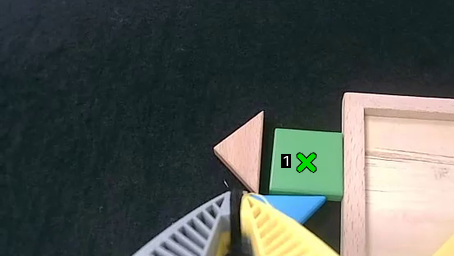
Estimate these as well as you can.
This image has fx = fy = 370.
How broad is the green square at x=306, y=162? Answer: 1.4 inches.
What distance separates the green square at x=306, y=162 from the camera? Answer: 7.3 inches.
